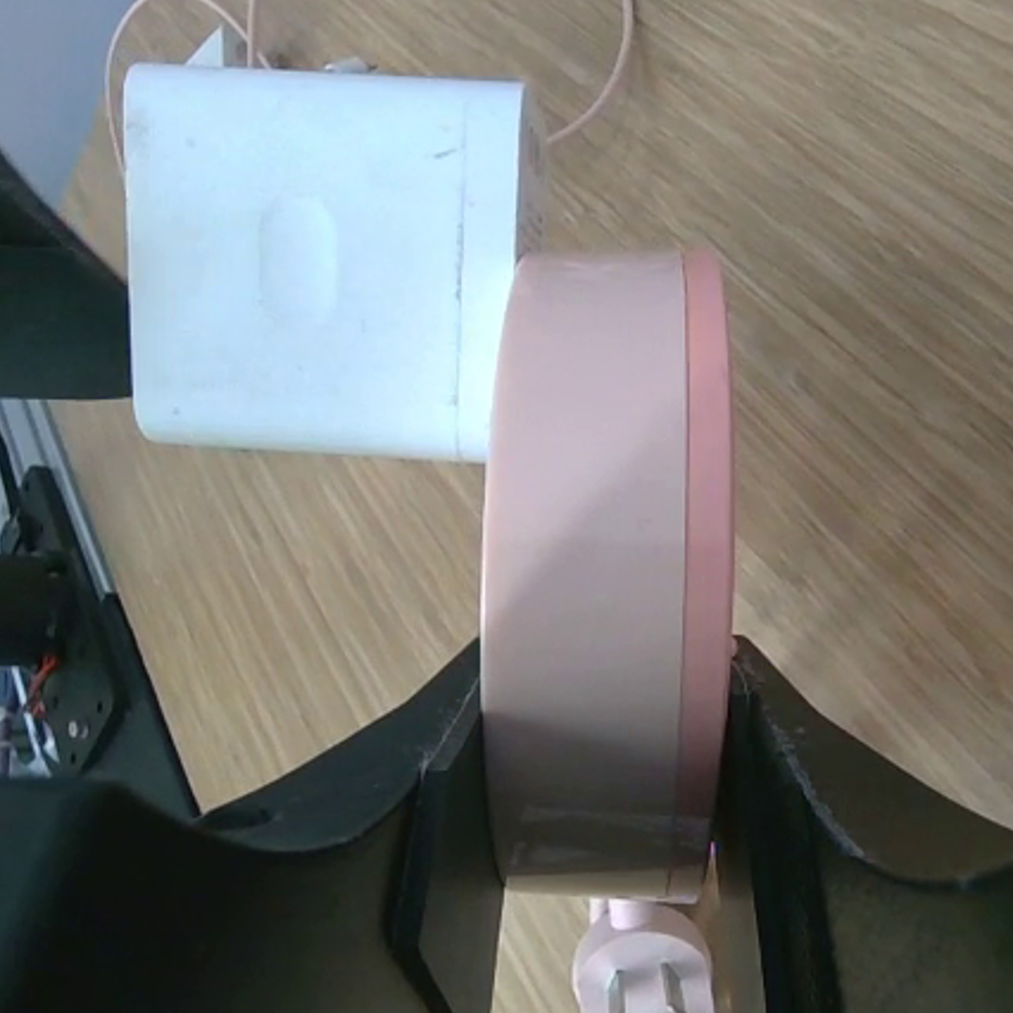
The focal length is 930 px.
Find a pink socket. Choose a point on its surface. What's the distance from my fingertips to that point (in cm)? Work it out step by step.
Where the fingertips would meet: at (613, 663), depth ≈ 14.9 cm
Pink socket: at (609, 479), depth ≈ 10.3 cm
Forward = object depth − fingertip depth = 10.3 − 14.9 = -4.6 cm
Right of the fingertips ≈ 0.0 cm
Down from the fingertips ≈ -2.6 cm
Distance = √(forward² + right² + down²) = √((-4.6)² + 0.0² + (-2.6)²) = 5.3 cm
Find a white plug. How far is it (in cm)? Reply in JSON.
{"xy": [640, 957], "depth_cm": 23.4}
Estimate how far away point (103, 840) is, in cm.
3.4
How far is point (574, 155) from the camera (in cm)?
30.9
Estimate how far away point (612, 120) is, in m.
0.300
